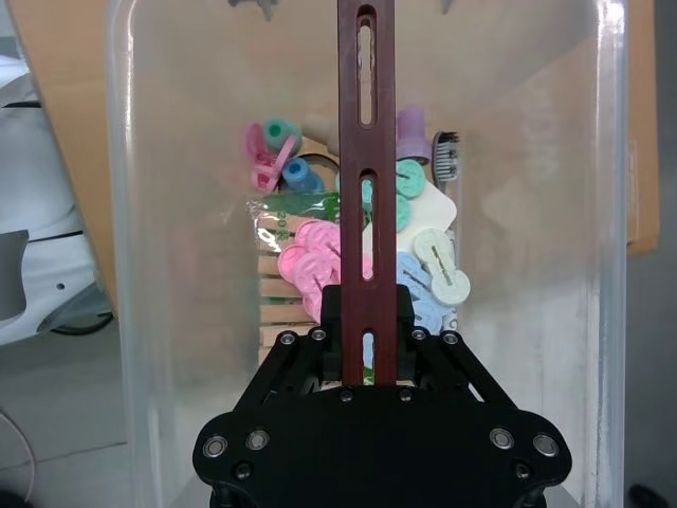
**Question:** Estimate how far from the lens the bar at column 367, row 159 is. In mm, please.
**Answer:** 139 mm

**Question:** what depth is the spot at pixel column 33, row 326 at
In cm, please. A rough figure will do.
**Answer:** 65 cm

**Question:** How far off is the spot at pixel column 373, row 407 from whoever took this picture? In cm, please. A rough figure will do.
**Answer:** 12 cm

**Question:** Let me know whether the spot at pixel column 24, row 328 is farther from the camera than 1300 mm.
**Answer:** nope

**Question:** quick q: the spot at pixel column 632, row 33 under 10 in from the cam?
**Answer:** nope

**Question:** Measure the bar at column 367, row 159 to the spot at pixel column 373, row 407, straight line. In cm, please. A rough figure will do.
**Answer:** 8 cm

